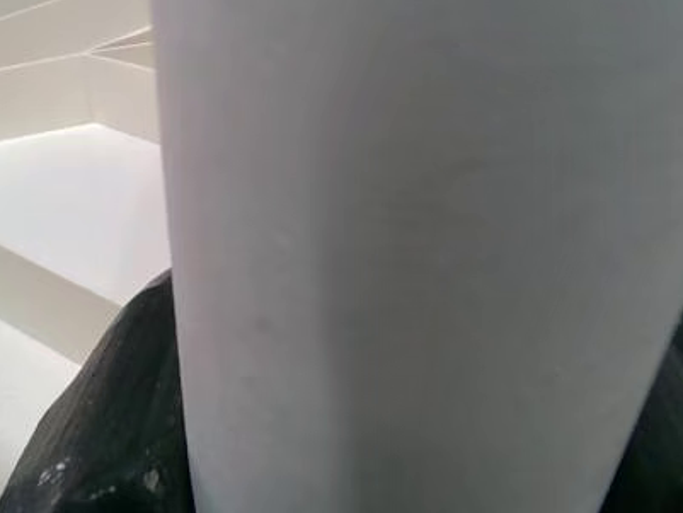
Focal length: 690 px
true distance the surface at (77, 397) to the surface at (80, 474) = 0.009 m
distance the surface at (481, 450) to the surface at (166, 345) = 0.030 m
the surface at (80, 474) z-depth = 0.056 m
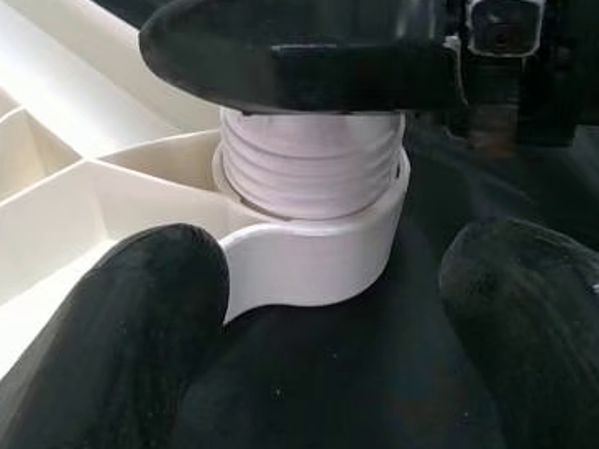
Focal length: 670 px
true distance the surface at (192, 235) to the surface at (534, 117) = 0.067 m
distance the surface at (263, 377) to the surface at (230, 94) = 0.076 m
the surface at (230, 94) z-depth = 0.113 m
